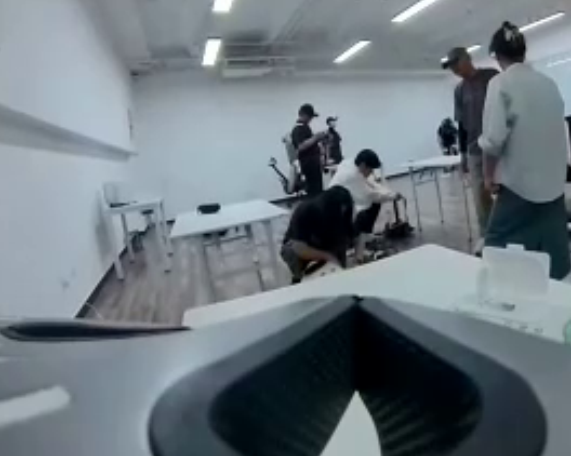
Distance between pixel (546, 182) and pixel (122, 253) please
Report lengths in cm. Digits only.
458

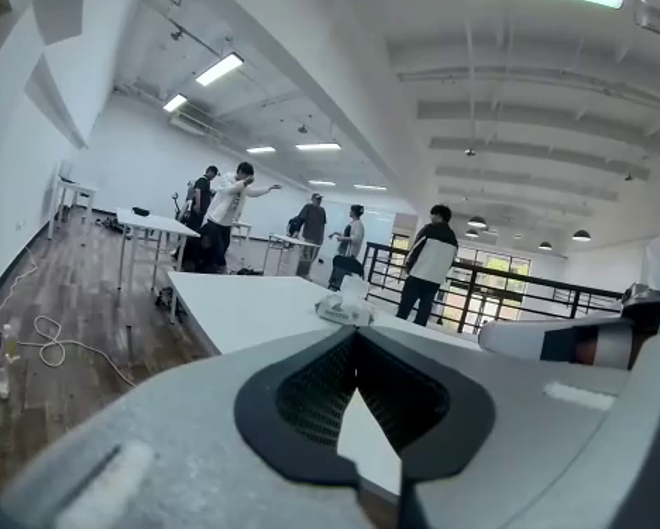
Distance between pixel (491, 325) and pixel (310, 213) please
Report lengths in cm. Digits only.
359

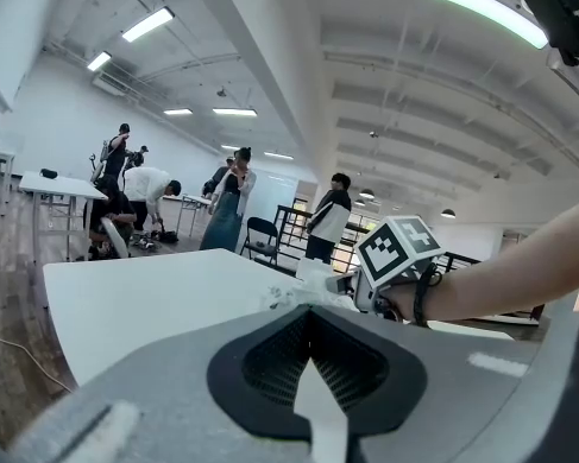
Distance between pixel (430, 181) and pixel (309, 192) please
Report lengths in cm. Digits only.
403

